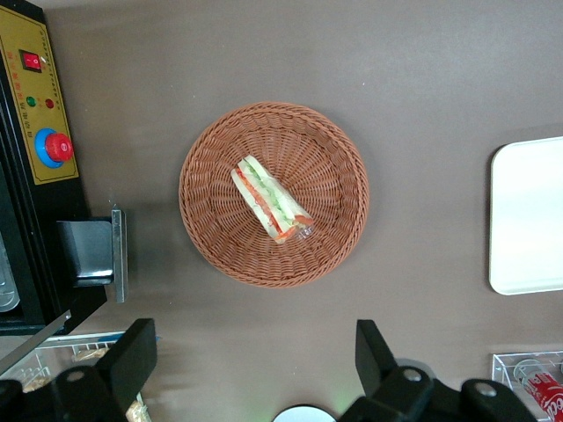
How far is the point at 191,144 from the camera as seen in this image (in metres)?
0.563

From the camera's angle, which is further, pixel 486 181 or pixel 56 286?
pixel 486 181

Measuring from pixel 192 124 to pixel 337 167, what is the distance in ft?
0.804

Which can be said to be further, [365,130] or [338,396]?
[338,396]

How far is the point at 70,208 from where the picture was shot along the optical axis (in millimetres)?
552

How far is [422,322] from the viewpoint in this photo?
24.78 inches

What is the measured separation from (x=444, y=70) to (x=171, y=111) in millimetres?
430

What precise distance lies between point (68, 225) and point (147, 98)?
0.234 metres

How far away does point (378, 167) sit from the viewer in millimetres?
556

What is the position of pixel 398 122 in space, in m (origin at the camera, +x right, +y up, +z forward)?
(0.180, 0.146, 0.536)

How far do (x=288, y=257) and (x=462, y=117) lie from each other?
356mm

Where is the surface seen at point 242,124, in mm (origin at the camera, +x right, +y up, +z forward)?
(-63, 138, 515)

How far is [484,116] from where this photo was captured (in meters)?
0.526

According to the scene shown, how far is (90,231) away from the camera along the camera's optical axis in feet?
1.746

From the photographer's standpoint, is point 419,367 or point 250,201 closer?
point 250,201

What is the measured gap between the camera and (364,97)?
52.8 centimetres

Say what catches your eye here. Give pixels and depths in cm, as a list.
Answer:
- tray (527, 215): 56.3 cm
- basket (335, 237): 56.0 cm
- sandwich (268, 199): 48.3 cm

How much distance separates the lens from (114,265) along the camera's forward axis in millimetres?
527
